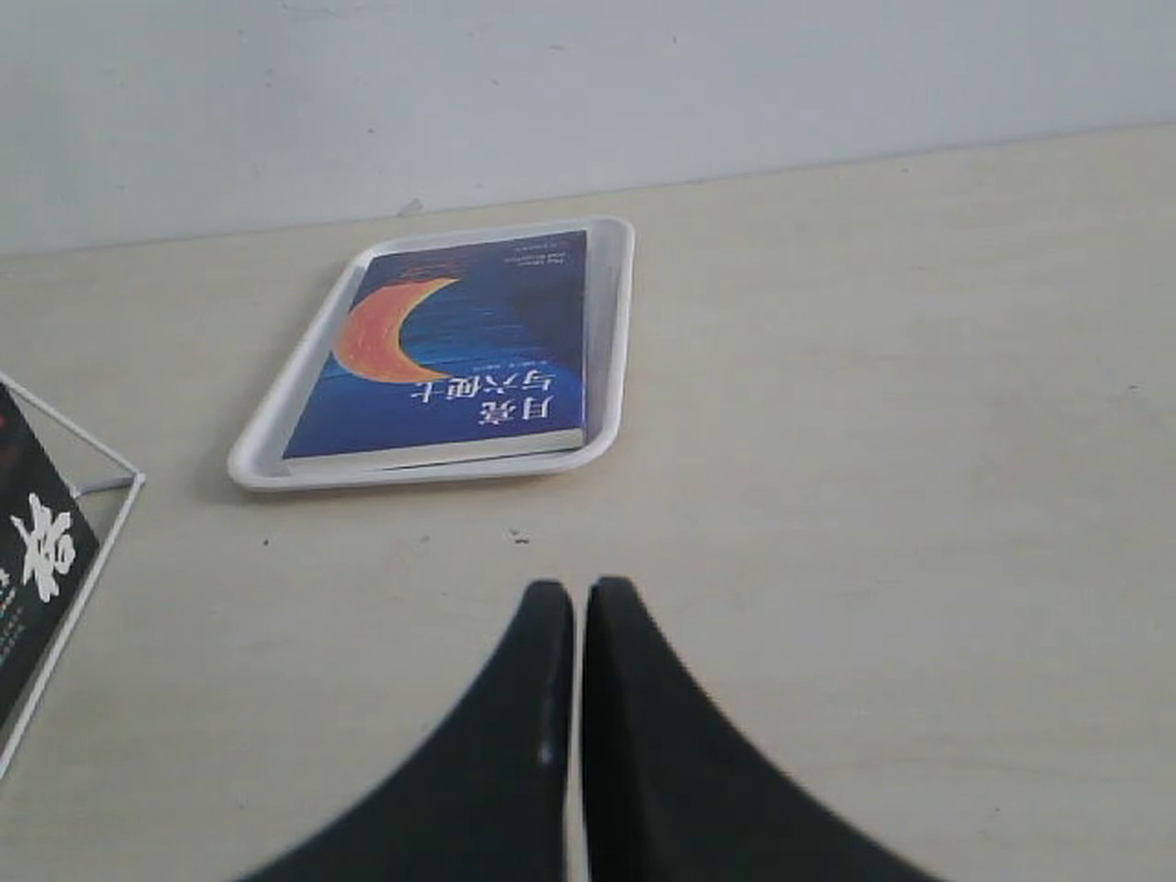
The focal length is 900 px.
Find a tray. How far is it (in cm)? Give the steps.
Pixel: (616, 351)
Edge pixels: (284, 366), (626, 342)
Size in the image = sqrt((626 - 284)**2 + (366 - 342)**2) = 343 px
True size ~ 19.5 cm
Depth = focal length * true size / size in the image = 900 * 19.5 / 343 = 51.2 cm
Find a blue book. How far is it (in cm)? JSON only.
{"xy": [452, 359], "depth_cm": 49.2}
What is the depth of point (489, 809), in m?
0.068
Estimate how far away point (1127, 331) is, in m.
0.432
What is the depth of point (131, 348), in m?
0.583
